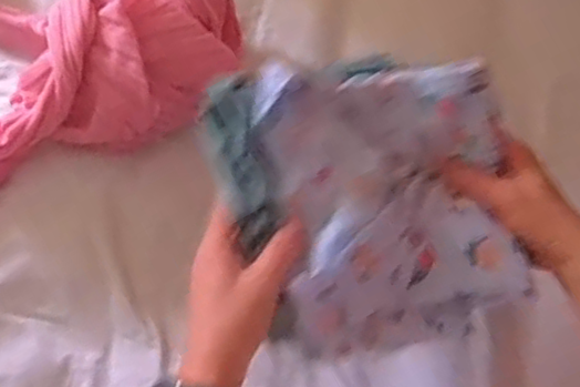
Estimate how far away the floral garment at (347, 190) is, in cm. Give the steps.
Endpoints: (334, 64), (398, 348)
True span ~ 21.1 cm
Span in the image = sqrt((398 - 334)**2 + (348 - 64)**2) = 291 px
Focal length ~ 720 px
Distance from the camera = focal length * true span / span in the image = 720 * 21.1 / 291 = 52.2 cm
